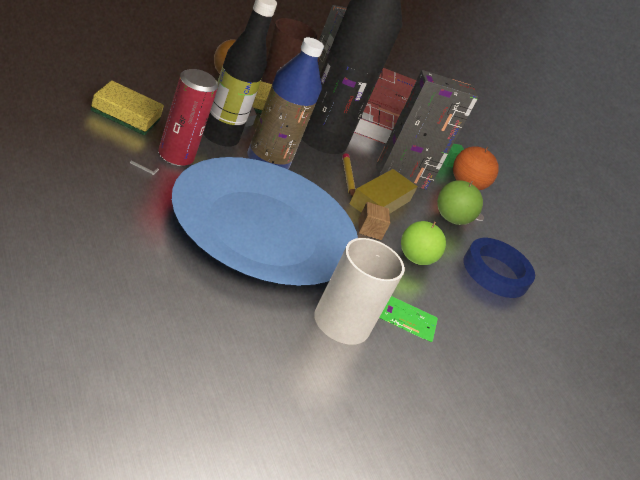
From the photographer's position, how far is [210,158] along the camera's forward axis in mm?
1259

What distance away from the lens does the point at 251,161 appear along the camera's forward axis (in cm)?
124.9

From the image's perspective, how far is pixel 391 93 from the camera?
1580 millimetres

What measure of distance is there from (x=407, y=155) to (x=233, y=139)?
28.2 centimetres

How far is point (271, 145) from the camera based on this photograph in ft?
4.142

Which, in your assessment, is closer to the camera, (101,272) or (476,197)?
(101,272)

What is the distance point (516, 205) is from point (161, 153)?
2.084 feet

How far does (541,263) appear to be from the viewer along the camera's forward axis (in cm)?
136.5

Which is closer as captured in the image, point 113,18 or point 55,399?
point 55,399

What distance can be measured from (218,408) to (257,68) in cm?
53.3

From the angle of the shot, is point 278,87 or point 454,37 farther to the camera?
point 454,37

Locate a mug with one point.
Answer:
(358,290)

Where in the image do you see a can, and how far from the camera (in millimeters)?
(187,117), 1160 millimeters

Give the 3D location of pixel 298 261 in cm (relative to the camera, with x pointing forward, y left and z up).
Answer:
(113.8, 2.9, -2.9)

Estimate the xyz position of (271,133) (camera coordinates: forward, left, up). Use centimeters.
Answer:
(125.2, 7.1, 15.7)

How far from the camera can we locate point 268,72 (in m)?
1.482

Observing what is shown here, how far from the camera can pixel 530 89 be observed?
6.331 feet

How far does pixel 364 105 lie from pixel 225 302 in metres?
0.474

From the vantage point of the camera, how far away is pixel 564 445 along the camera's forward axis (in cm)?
105.2
